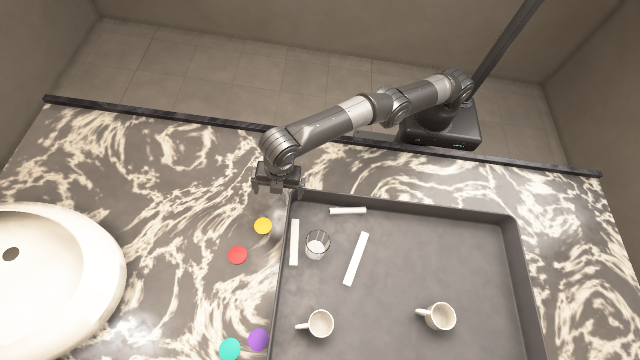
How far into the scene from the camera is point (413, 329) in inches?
36.59

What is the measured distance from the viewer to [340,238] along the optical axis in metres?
1.03

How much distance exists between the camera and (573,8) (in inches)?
87.45

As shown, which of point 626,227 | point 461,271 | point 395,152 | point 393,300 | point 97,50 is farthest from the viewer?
point 97,50

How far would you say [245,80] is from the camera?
8.017 ft

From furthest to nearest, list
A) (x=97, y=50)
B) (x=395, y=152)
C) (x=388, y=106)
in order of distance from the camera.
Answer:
(x=97, y=50)
(x=395, y=152)
(x=388, y=106)

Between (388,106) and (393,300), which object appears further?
(393,300)

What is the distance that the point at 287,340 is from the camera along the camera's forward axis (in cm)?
87.8

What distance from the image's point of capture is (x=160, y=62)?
2.43 m

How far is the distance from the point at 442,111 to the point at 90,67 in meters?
2.43

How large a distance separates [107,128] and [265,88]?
143.0cm

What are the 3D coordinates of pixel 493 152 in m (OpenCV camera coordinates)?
(1.280, -0.203, 2.397)

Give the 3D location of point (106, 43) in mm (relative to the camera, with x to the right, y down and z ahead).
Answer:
(-1613, -1031, 2454)

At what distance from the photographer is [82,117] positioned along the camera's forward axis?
44.98 inches

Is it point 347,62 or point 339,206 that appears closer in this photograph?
point 339,206

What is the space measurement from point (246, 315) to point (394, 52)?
7.832ft

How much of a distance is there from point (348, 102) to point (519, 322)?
2.721 ft

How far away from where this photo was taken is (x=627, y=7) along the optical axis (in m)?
2.12

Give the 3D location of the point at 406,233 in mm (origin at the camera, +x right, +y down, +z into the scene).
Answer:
(285, 176, 1069)

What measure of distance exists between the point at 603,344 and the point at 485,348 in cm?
38.8

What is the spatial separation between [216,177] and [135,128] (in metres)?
0.35

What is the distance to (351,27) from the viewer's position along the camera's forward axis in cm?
248.1

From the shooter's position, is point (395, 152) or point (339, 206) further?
point (395, 152)
